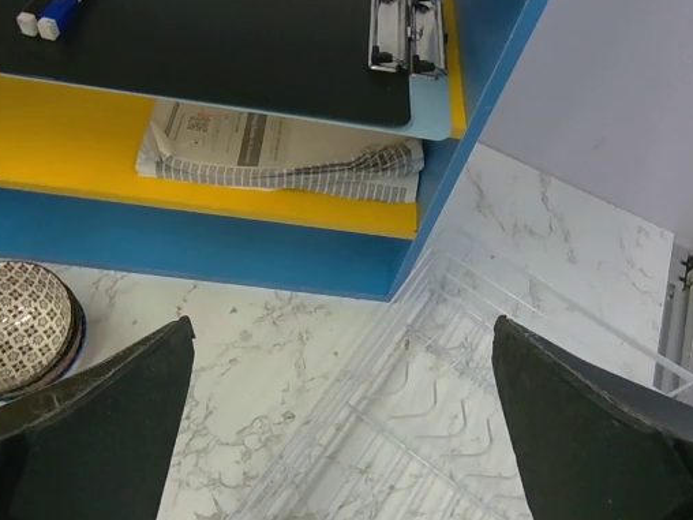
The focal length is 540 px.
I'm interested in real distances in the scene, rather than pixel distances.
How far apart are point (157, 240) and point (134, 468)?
20.65 inches

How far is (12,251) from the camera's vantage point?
1.861ft

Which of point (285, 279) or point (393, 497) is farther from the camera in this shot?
point (285, 279)

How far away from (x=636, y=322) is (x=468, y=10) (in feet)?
1.478

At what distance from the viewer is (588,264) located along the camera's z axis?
0.687m

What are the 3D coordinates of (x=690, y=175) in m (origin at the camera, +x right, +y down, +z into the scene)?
(0.435, -0.107, 0.667)

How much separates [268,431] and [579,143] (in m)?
0.535

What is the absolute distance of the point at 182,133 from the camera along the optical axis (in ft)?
1.606

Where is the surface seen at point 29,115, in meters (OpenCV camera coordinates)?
(-0.294, -0.134, 0.491)

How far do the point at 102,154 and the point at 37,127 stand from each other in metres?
0.067

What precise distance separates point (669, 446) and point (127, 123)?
0.524 m

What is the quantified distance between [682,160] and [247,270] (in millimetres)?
550

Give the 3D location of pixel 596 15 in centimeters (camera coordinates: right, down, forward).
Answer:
(27.4, -26.8, 57.9)

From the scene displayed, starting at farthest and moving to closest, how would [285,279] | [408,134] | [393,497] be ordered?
[285,279] → [393,497] → [408,134]

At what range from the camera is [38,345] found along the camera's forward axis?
0.458 m

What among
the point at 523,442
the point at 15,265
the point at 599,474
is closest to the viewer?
the point at 599,474

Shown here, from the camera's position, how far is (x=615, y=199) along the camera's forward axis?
2.439ft

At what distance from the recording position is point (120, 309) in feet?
1.837

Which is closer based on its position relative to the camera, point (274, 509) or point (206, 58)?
point (206, 58)

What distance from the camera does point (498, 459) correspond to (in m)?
0.540

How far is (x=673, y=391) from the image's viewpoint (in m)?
0.628

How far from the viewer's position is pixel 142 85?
0.348 m
